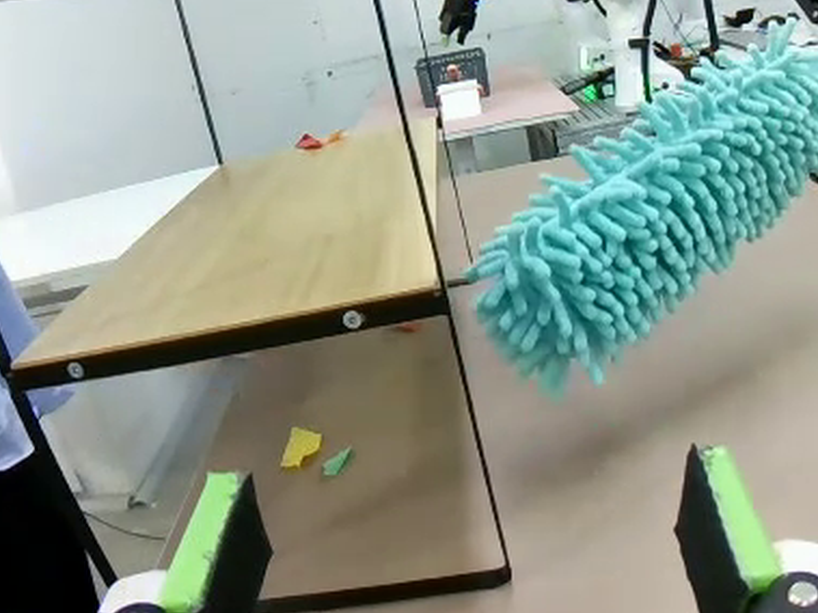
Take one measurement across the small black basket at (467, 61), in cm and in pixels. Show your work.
Actual size ~ 19.8 cm
Edges: (419, 85), (487, 70)
Size in pixels = sqrt((487 - 419)**2 + (85 - 70)**2) = 70 px
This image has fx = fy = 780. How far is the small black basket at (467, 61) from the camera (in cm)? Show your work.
Distance from the camera = focal length * actual size / size in pixels = 780 * 19.8 / 70 = 220.6 cm
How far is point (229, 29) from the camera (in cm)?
340.7
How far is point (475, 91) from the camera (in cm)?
203.9
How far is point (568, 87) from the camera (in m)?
2.376
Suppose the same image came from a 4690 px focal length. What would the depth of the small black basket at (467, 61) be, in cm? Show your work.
Distance from the camera = focal length * actual size / size in pixels = 4690 * 19.8 / 70 = 1326.6 cm
